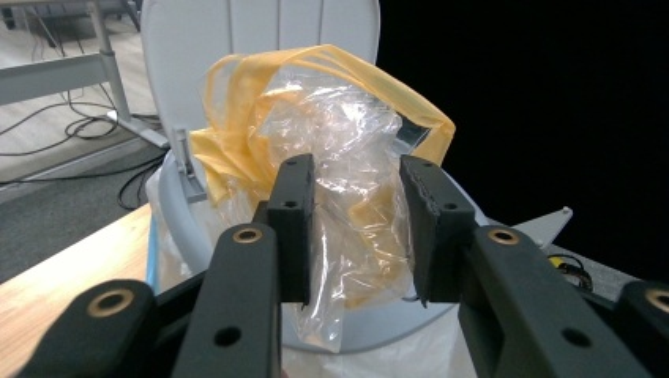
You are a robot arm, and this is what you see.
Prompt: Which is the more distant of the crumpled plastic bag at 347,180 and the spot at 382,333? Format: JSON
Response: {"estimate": "spot at 382,333"}

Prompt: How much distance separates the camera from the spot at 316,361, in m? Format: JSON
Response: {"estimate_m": 0.139}

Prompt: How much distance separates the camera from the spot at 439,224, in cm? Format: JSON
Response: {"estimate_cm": 8.2}

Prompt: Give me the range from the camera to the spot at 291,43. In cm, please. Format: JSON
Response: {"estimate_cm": 23.1}

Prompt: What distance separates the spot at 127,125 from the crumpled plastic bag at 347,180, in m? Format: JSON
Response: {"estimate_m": 2.056}

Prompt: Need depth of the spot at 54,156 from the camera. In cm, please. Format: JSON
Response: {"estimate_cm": 157.7}

